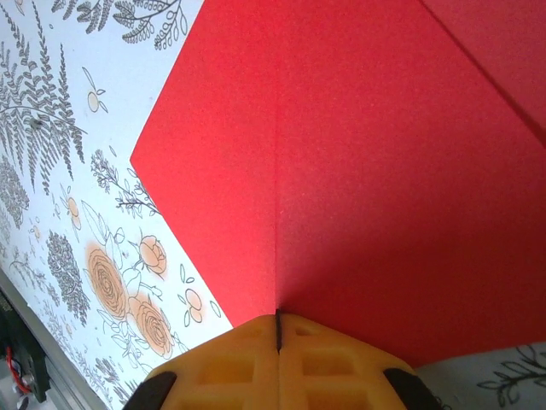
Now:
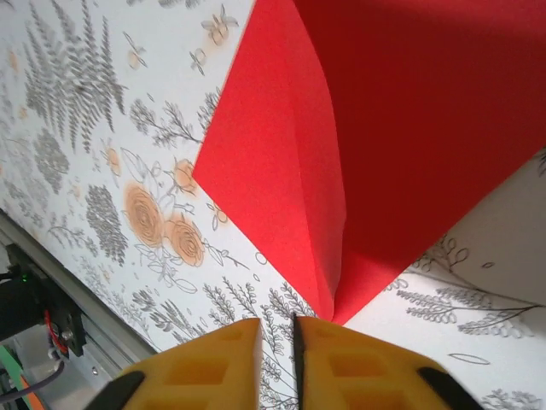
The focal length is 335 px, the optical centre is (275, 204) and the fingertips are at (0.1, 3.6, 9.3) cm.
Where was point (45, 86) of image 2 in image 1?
[3, 111]
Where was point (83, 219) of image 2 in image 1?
[44, 264]
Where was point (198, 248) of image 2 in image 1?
[166, 340]
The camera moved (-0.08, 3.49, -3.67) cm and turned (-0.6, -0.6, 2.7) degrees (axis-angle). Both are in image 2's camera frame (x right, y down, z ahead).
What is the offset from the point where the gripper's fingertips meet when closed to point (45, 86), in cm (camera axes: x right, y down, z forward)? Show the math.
Same point in image 1: (3, 111)
Lens distortion: small
Corrected for the turn = (3, 111) rotated by (0.6, 0.6, -2.7) degrees = (4, 121)
Shift in x = 4 - 45 = -41 px
Pixels from centre = 4 - 275 = -271 px
Depth = (focal length × move right - pixels from centre × move ahead) / shift = (335 × (-0.08) - (-271) × (-3.67)) / (-41) = (-26.8 - 994.57) / (-41) = -1021.37 / (-41) = 24.9 cm
Right of the camera ≈ -17.4 cm
Down from the camera ≈ -8.9 cm
Offset = (right, down, depth) - fingertips = (-17.4, -8.9, 24.9) - (0.1, 3.6, 9.3) = (-17.5, -12.5, 15.6) cm
Would closing now pinch that exact spot? no
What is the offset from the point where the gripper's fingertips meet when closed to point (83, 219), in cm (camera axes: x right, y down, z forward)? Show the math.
Same point in image 1: (44, 264)
Lens distortion: small
Corrected for the turn = (44, 264) rotated by (0.6, 0.6, -2.7) degrees = (53, 271)
Shift in y = 271 - 219 = 52 px
Pixels from centre = 271 - 204 = 67 px
Depth = (focal length × move down - pixels from centre × move ahead) / shift = (335 × 3.49 - 67 × (-3.67)) / 52 = (1169.15 - (-245.89)) / 52 = 1415.04 / 52 = 27.2 cm
Right of the camera ≈ -15.8 cm
Down from the camera ≈ 1.3 cm
Offset = (right, down, depth) - fingertips = (-15.8, 1.3, 27.2) - (0.1, 3.6, 9.3) = (-15.9, -2.3, 17.9) cm
Would closing now pinch that exact spot? no
